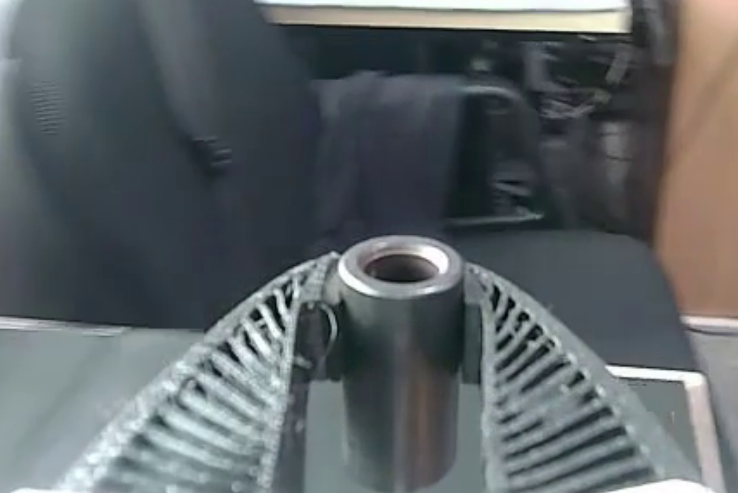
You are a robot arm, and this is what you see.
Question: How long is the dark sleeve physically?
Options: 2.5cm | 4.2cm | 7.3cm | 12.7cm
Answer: 4.2cm

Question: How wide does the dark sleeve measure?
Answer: 1.9cm.

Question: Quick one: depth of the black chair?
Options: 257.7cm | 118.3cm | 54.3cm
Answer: 54.3cm

